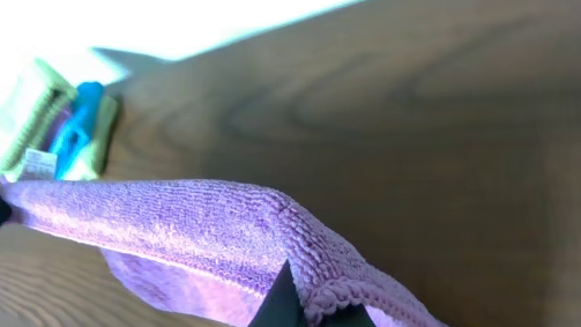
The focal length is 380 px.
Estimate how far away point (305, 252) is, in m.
0.086
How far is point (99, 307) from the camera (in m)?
0.417
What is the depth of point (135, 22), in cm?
48.8
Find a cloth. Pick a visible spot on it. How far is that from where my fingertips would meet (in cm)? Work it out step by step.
Where the fingertips would meet: at (308, 278), depth ≈ 9.5 cm
Cloth: at (73, 136), depth ≈ 49.7 cm
Forward = object depth - fingertip depth = 49.7 - 9.5 = 40.2 cm
Right of the fingertips ≈ -31.6 cm
Down from the fingertips ≈ -4.0 cm
Distance = √(forward² + right² + down²) = √(40.2² + (-31.6)² + (-4.0)²) = 51.3 cm
